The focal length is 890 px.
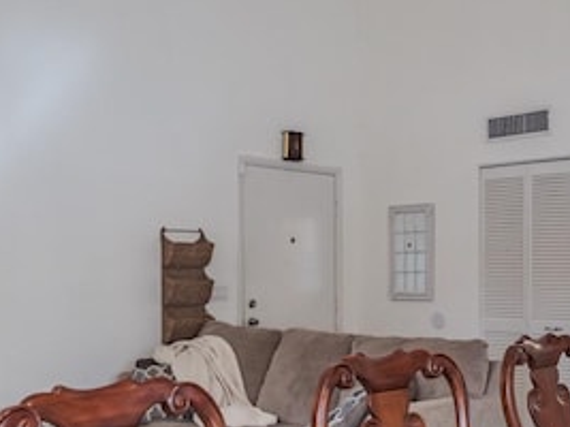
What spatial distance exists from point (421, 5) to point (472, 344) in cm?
339

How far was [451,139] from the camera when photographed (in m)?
6.54

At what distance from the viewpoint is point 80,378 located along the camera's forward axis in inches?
213

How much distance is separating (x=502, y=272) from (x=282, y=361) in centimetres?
199

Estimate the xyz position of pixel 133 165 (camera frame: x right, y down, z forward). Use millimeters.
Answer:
(-937, -291, 5796)

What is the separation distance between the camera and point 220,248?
616cm

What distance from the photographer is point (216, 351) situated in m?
5.18

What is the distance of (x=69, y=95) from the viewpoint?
18.2 ft

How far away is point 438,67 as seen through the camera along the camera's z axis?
6.67 meters

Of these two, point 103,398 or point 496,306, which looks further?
point 496,306

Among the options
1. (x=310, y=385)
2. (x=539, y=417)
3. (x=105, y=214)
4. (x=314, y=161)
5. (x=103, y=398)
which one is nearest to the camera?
(x=103, y=398)

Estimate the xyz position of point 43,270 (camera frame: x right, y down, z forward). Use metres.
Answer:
(-1.38, 0.34, 5.34)

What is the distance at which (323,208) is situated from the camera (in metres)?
6.88

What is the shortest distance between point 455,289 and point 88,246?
2.60 meters

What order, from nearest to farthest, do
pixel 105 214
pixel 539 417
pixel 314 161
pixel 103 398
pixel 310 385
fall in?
pixel 103 398
pixel 539 417
pixel 310 385
pixel 105 214
pixel 314 161

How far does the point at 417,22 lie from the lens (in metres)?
6.85

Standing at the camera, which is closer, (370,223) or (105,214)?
(105,214)

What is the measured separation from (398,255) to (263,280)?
3.64 feet

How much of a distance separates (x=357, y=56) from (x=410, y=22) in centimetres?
52

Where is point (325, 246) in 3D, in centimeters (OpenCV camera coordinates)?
(32, 26, 689)

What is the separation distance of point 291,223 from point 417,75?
148cm

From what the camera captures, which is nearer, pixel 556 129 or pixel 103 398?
pixel 103 398

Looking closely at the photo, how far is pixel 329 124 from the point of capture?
22.7 feet
